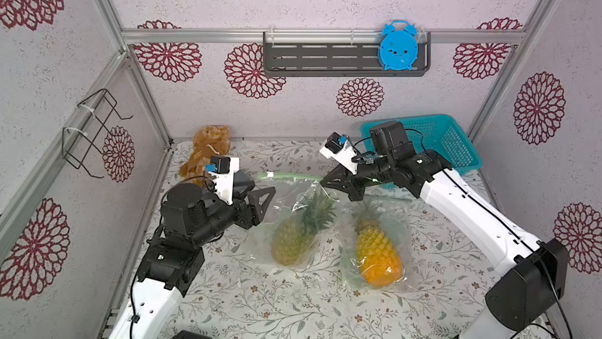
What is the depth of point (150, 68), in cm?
104.1
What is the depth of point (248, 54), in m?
1.009
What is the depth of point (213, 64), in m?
1.037
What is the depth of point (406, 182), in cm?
57.2
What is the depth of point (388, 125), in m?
0.606
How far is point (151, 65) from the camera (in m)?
1.037
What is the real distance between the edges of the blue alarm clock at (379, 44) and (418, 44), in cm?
10.8
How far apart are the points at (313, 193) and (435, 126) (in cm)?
67.6
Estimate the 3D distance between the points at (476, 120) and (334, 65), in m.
0.622
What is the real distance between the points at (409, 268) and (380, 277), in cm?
15.5
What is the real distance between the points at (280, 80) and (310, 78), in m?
0.103
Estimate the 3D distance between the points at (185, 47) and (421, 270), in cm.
96.5
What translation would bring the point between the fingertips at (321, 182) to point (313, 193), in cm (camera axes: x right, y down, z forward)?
-1.8, 2.4, -1.0
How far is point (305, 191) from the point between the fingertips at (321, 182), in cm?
4.5
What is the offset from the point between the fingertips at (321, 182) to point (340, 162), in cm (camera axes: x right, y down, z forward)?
3.5, -4.5, -8.8
